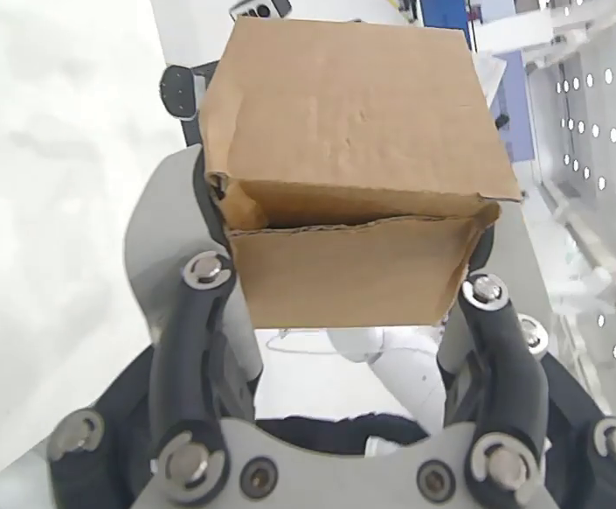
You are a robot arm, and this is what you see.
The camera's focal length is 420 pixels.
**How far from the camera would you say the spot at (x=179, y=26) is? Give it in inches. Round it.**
69 in.

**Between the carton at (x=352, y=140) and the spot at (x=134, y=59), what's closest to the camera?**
The carton at (x=352, y=140) is the nearer one.

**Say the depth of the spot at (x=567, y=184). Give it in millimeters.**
It's 9086 mm away.

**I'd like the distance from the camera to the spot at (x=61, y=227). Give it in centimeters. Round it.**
57 cm or so.

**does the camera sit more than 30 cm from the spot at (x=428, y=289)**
No.

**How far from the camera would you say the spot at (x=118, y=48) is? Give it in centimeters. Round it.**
About 64 cm from the camera.

